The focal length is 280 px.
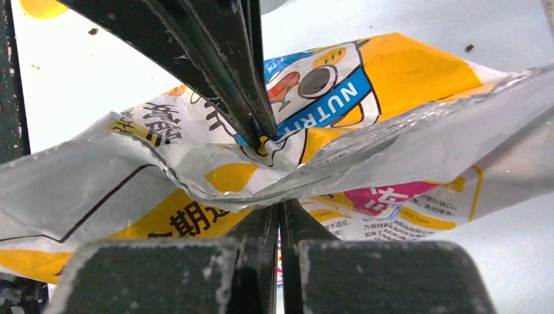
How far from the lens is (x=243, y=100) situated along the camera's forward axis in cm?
13.5

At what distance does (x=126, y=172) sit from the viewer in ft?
0.364

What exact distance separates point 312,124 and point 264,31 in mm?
258

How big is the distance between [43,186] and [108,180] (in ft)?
0.065

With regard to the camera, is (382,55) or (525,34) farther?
(525,34)

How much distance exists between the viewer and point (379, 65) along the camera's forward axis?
15.8 centimetres

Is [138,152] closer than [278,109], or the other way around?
[138,152]

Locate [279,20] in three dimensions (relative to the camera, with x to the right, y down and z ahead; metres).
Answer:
(0.001, -0.181, 0.371)

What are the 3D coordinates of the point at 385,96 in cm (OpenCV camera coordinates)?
(5.7, -3.3, 15.1)

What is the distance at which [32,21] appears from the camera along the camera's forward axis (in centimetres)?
35.9

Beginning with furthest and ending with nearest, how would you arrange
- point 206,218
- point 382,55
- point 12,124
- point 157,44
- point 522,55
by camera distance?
point 522,55
point 12,124
point 382,55
point 206,218
point 157,44

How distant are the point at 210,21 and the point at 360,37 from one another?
0.325 metres

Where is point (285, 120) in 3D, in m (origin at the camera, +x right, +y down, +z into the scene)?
(0.003, -0.022, 0.171)

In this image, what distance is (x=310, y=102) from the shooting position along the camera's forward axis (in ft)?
0.551

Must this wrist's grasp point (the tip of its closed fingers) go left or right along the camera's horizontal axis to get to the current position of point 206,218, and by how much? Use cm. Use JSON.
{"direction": "left", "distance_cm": 3.2}

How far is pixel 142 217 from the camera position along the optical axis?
11.8 centimetres

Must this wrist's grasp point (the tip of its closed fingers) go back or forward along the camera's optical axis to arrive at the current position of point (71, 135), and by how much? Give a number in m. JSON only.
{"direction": "forward", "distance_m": 0.194}

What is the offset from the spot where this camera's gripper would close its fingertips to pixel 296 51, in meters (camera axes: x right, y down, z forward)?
(0.024, -0.157, 0.218)

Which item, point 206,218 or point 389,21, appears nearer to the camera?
point 206,218

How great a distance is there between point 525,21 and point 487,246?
313 millimetres

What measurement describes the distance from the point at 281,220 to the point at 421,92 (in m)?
0.104

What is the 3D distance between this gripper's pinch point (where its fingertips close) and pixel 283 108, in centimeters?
5.6

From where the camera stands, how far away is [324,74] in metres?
0.173

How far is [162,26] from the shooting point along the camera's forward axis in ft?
0.315

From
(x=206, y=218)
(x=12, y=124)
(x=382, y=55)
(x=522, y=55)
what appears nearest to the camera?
(x=206, y=218)

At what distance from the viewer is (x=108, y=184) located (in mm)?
109

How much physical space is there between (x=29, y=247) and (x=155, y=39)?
0.093 m
